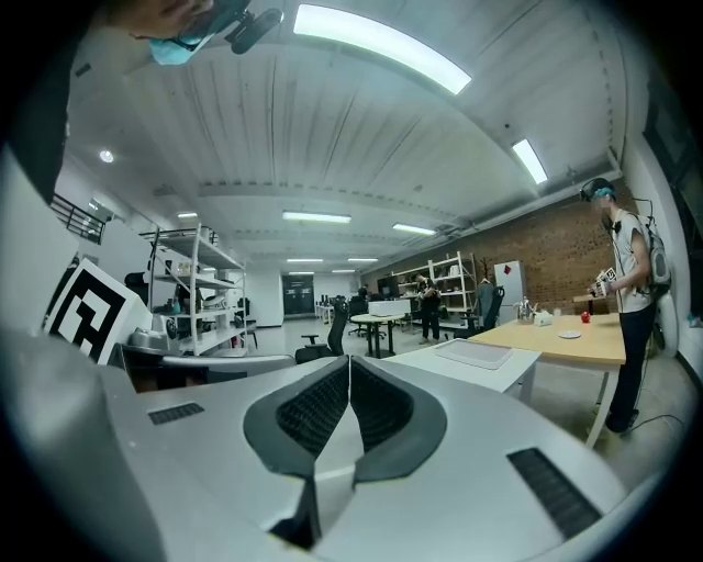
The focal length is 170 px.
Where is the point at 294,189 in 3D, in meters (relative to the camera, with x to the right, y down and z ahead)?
(-0.870, -1.312, 2.305)

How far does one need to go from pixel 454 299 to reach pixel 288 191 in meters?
4.607

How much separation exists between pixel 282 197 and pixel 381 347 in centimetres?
333.5

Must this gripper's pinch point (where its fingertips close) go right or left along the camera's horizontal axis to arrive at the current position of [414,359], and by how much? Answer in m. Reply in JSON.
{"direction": "right", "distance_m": 0.351}

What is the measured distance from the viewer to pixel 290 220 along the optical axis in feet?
11.073

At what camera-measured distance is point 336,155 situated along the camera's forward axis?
5.856 feet

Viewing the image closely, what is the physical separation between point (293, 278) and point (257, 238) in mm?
3211

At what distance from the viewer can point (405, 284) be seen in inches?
215.48

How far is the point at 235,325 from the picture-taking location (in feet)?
10.643

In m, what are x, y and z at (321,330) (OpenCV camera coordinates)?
(-1.013, 1.868, 5.305)

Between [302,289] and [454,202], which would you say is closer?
[454,202]

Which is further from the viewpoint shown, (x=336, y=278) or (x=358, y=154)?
(x=336, y=278)

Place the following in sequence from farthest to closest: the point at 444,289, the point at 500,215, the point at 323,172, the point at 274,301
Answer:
the point at 274,301, the point at 444,289, the point at 500,215, the point at 323,172

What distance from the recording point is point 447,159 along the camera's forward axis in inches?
71.76

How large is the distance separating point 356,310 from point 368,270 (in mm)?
2435

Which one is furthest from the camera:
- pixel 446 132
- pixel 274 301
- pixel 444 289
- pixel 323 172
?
pixel 274 301

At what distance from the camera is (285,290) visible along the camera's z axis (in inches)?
259.60

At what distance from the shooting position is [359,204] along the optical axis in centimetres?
266.8

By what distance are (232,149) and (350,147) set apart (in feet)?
4.580

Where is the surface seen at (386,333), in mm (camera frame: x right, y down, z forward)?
(965, 1640, 4461)

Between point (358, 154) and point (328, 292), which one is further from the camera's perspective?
point (328, 292)

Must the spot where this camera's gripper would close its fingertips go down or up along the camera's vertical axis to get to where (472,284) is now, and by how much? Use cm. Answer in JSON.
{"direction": "down", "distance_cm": 19.9}

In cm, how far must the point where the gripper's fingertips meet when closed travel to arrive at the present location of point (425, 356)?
93.5

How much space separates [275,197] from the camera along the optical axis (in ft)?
7.244

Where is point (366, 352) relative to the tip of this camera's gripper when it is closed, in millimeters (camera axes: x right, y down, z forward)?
(289, 1460, 2920)

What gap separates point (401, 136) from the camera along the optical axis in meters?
1.513

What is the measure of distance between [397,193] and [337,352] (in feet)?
8.856
